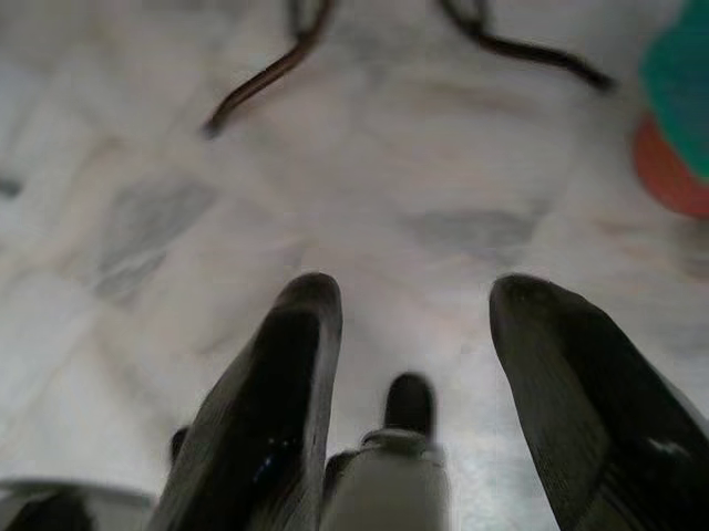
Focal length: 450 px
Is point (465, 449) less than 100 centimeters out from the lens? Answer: yes
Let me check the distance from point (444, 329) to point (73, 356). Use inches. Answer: Estimated: 23.3 inches.
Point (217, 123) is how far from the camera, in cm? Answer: Approximately 74.8 centimeters.
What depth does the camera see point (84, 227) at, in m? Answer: Looks like 0.774 meters.
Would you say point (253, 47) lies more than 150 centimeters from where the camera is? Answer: no
